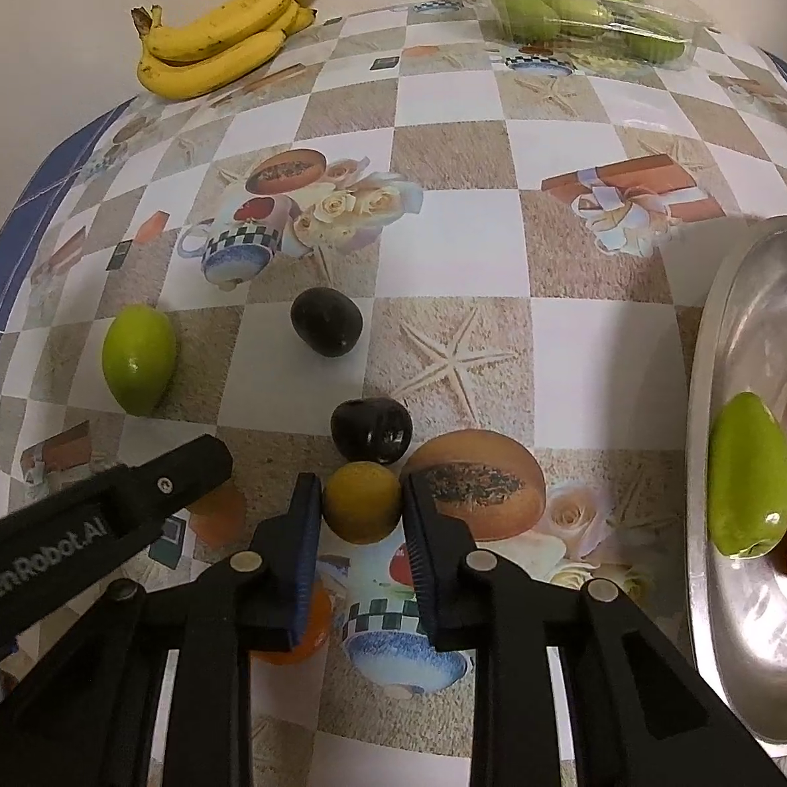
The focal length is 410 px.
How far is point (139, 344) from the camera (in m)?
0.169
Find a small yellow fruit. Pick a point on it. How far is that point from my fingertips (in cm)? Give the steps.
Where the fingertips would meet: pixel (360, 493), depth ~ 12.9 cm
Small yellow fruit: pixel (364, 494), depth ~ 11.4 cm
Ahead = object depth - fingertip depth = 11.4 - 12.9 = -1.5 cm
Right of the fingertips ~ 0.1 cm
Down from the fingertips ~ -0.4 cm
Distance = sqrt(ahead**2 + right**2 + down**2) = sqrt((-1.5)**2 + 0.1**2 + (-0.4)**2) = 1.6 cm
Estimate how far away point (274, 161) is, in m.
0.229
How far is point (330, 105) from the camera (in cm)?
23.6
